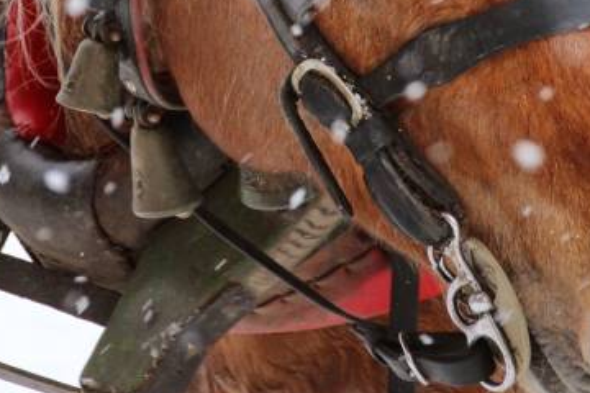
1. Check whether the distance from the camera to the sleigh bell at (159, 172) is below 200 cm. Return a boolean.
True
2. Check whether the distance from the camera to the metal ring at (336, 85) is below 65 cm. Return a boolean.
False
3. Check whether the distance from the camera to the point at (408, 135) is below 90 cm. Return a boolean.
False
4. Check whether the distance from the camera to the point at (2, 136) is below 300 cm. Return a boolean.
True
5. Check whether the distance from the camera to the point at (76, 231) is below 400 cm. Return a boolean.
True
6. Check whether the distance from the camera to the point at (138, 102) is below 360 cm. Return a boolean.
True
